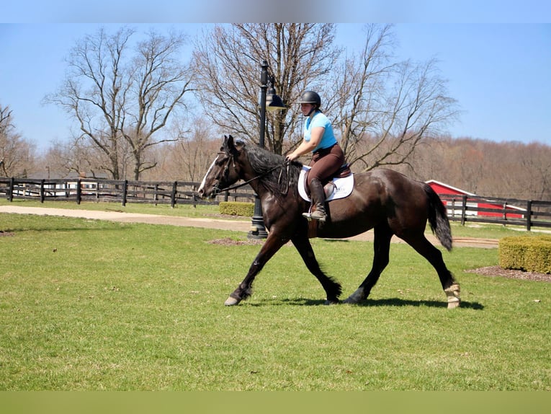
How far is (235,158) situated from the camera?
309 inches

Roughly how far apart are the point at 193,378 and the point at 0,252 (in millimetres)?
9532

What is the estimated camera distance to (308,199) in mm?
7562

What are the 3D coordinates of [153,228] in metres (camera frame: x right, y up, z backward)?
(-4.15, -0.75, -18.41)

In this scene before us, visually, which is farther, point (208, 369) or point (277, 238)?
point (277, 238)

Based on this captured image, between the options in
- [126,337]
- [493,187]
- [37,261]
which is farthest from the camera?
[493,187]

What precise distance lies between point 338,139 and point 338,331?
1297 inches

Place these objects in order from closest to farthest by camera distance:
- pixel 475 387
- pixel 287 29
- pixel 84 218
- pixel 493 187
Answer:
pixel 475 387 < pixel 84 218 < pixel 287 29 < pixel 493 187

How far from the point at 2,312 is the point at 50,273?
123 inches

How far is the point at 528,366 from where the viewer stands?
5.06m

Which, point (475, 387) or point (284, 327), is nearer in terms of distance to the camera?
point (475, 387)

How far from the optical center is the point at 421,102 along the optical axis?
44.0 metres

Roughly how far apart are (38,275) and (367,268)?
6.61 m

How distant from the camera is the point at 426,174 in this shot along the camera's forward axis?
6411 centimetres

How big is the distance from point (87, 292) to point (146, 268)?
2587mm

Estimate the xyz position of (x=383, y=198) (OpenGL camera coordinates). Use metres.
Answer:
(1.52, 0.12, -7.57)

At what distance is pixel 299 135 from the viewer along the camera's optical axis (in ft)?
107

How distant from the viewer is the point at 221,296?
827 centimetres

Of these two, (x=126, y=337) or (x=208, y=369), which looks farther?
(x=126, y=337)

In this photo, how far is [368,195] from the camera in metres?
7.52

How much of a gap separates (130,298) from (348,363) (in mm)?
4050

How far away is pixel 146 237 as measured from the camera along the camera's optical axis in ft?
52.6

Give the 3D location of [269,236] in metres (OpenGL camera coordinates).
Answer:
(-0.08, -0.41, -7.68)
